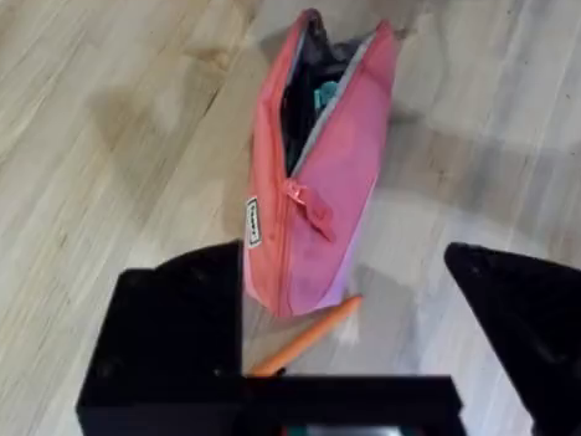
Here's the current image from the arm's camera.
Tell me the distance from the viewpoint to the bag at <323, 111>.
~32.4 cm
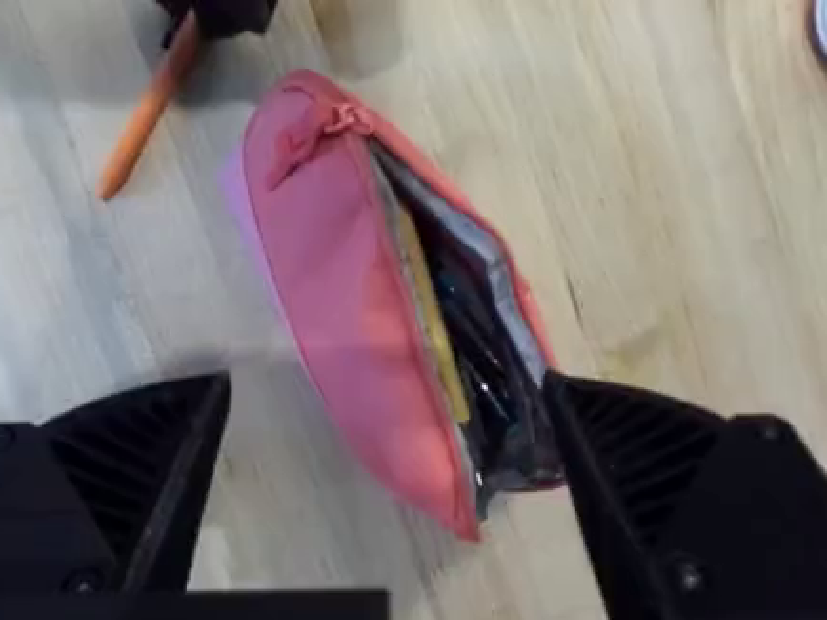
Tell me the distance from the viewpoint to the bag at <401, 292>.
~30.1 cm
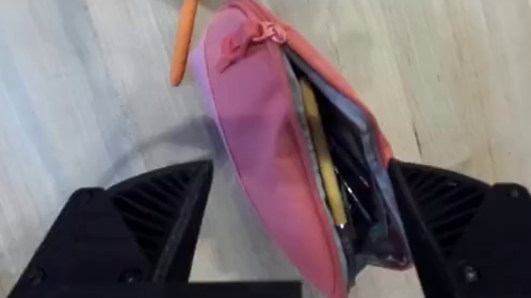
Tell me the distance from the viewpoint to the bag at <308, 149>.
~25.0 cm
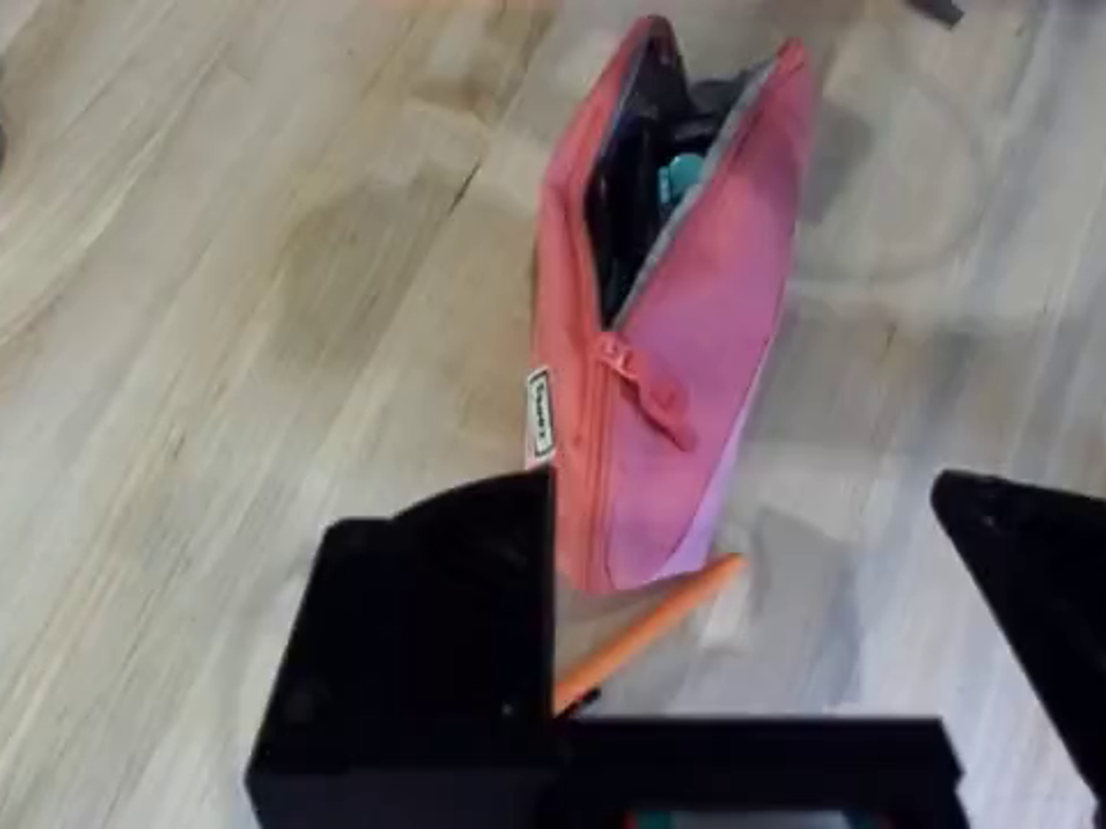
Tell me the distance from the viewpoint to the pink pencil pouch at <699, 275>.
~31.3 cm
